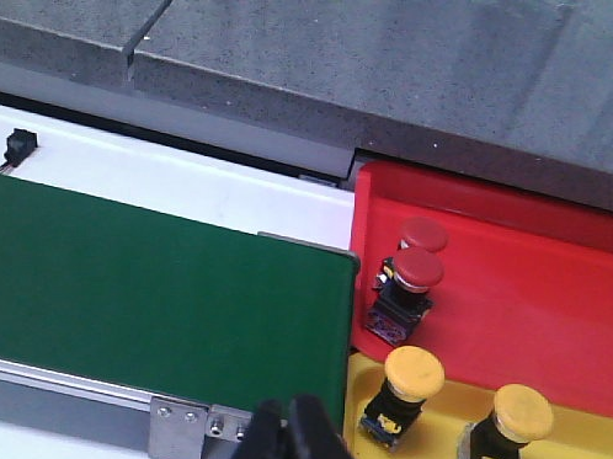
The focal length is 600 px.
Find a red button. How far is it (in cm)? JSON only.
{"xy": [424, 233], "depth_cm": 46.9}
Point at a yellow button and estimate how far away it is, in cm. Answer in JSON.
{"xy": [412, 368], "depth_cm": 38.0}
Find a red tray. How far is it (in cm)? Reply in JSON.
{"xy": [556, 295], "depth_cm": 56.2}
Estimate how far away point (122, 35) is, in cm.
55.9
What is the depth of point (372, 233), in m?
0.578
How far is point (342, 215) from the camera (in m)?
0.591
